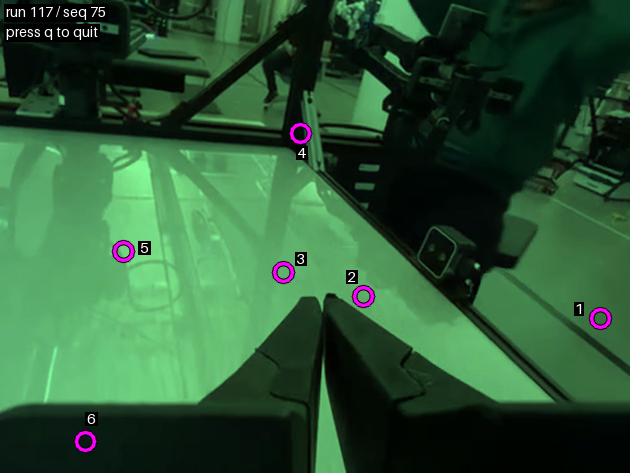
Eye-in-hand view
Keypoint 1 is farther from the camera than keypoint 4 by 1.74m.
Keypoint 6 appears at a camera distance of 0.03m.
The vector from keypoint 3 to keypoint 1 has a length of 2.71m.
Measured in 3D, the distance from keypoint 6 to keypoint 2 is 0.39m.
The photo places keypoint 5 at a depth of 0.39m.
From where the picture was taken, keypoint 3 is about 0.42m away.
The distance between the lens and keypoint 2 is 0.41m.
